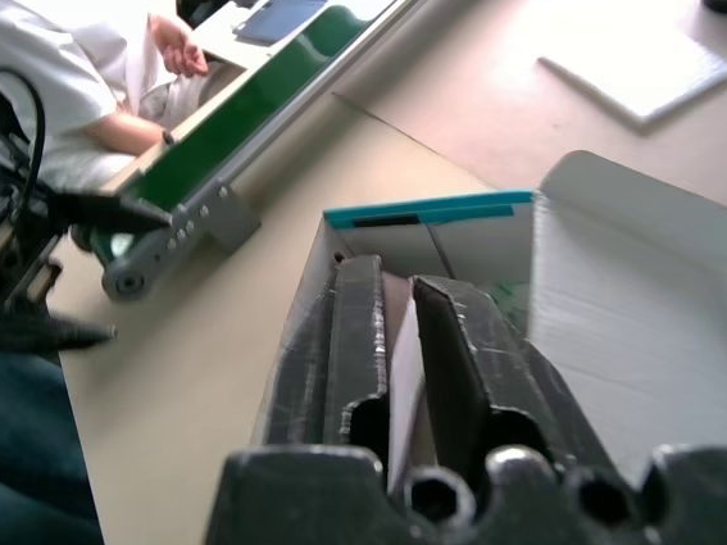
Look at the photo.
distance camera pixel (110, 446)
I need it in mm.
378
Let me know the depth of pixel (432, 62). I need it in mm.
514
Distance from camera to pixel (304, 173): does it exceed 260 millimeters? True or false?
True
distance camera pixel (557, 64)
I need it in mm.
444
